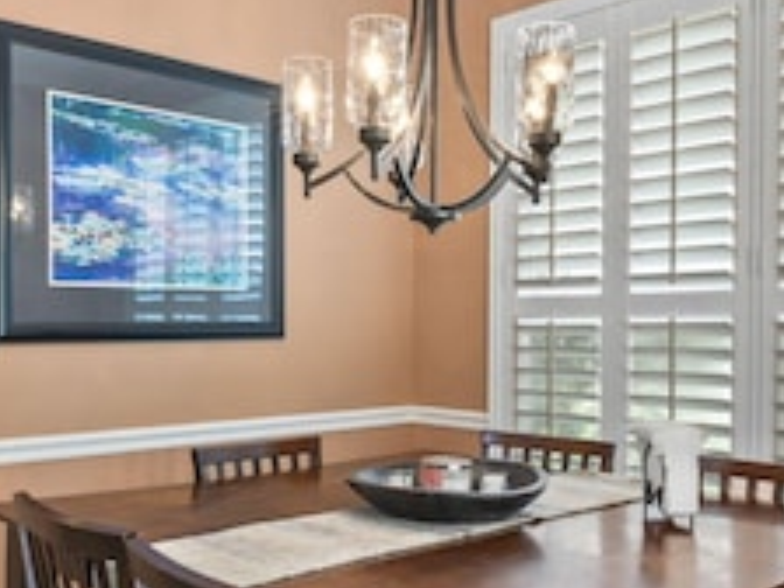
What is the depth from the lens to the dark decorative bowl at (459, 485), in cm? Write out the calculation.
Edge pixels: (349, 487), (547, 487)
Physical size parallel to the image plane ≈ 39.9 cm
Apparent size = 547 − 349 = 198 px
Focal length ≈ 900 px
Distance = focal length × physical size ÷ apparent size = 900 × 39.9 ÷ 198 = 181.4 cm
